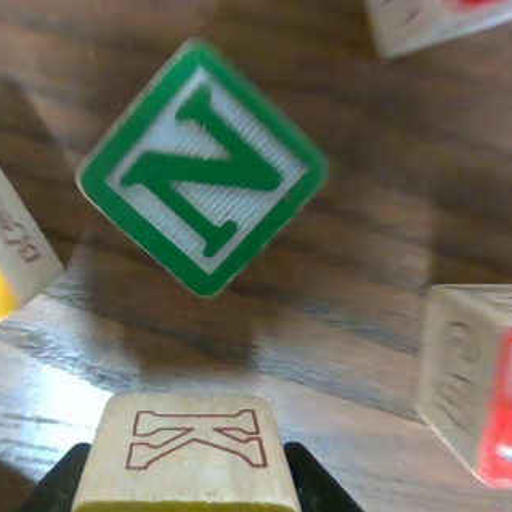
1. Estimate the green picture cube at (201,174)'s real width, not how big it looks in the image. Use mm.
30 millimetres.
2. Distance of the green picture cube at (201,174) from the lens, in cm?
8.1 centimetres.
